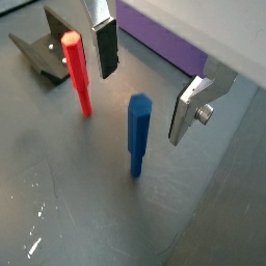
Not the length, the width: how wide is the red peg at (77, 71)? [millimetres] 20 mm
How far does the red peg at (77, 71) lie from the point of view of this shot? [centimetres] 20.6 cm
